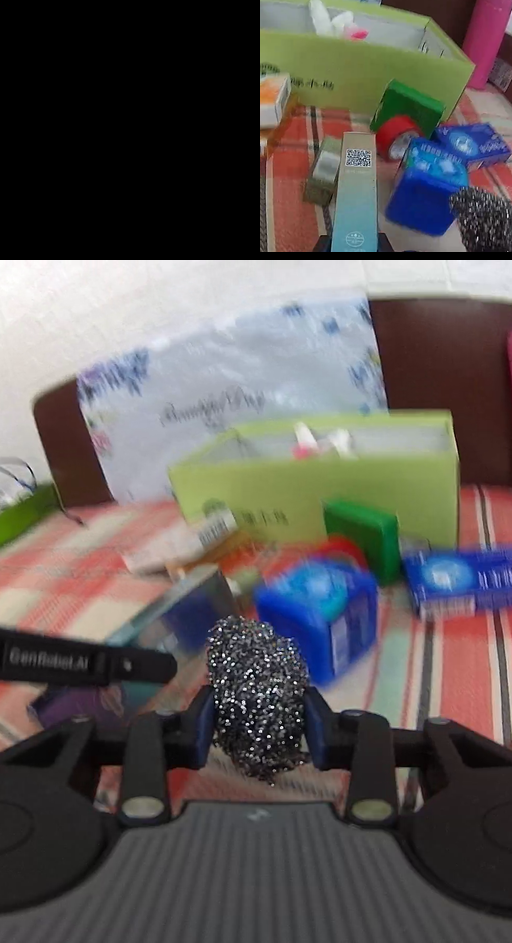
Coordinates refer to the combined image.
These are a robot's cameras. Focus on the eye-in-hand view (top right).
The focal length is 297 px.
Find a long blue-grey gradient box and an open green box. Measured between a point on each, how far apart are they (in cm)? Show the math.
Long blue-grey gradient box: pixel (354, 218), depth ≈ 14.2 cm
Open green box: pixel (341, 58), depth ≈ 28.6 cm
Offset in the image plane ≈ 13.6 cm
Depth offset = 28.6 - 14.2 = 14.4 cm
Total distance = √(offset in the image plane² + depth offset²) = √(13.6² + 14.4²) = 19.8 cm
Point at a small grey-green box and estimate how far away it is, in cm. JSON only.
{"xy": [323, 173], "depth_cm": 23.1}
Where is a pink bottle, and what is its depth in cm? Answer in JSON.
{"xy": [486, 34], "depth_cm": 42.2}
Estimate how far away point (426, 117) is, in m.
0.292
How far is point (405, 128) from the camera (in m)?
0.275
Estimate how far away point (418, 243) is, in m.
0.235
